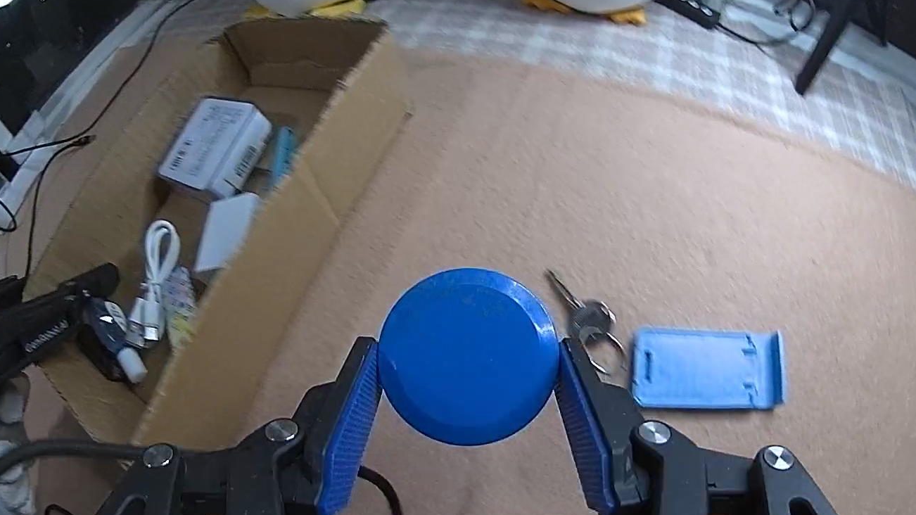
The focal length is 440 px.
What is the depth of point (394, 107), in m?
0.25
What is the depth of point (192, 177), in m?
0.23
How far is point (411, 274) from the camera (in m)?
0.22
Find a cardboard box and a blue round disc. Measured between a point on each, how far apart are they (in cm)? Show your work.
Cardboard box: pixel (325, 79), depth: about 28.4 cm
Blue round disc: pixel (466, 345), depth: about 10.6 cm
Gap in the image plane: about 17.2 cm
Depth gap = 28.4 - 10.6 = 17.8 cm
Total distance = sqrt(gap in the image plane^2 + depth gap^2) = sqrt(17.2^2 + 17.8^2) = 24.8 cm
